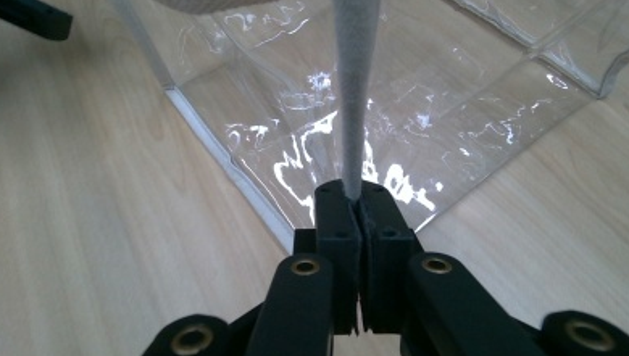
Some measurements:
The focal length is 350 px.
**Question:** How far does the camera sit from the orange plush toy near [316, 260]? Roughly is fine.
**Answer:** Orange plush toy not found

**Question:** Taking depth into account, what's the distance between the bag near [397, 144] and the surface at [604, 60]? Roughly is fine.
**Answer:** 18 centimetres

